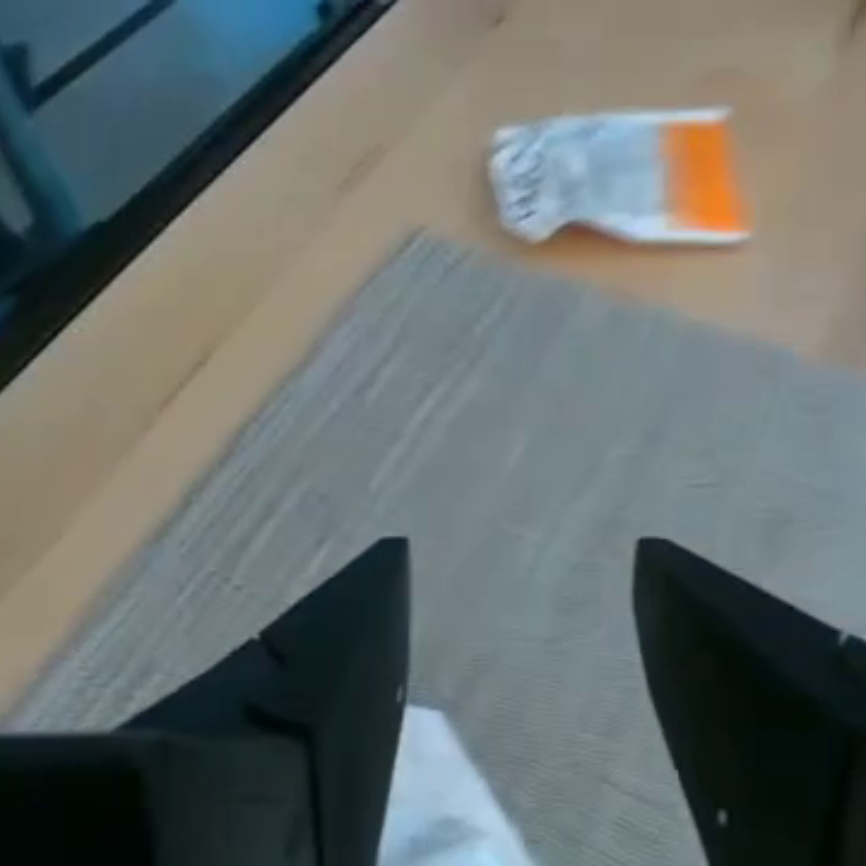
(1) what's the in-plane offset to the sachet at pixel <453, 807> from the tool tip's line
Solution: left: 1.3 centimeters, then down: 6.9 centimeters
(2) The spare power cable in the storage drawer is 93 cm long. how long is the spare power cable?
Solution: The spare power cable is 93 cm long.
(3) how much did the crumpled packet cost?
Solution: Can't tell its price from the photo.
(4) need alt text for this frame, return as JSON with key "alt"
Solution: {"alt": "Wrist camera view of black gripper fingers above a grey mat on a wooden surface, with a crumpled packet nearby"}
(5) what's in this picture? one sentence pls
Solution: A black two-fingered gripper is over a grey textured mat on a light wood surface, with a crumpled silver, white and orange packet beyond the mat and something white partly hidden by the left finger.
(6) What is the distance between the camera and the sachet at pixel <453, 807>?
Solution: 15.7 centimeters
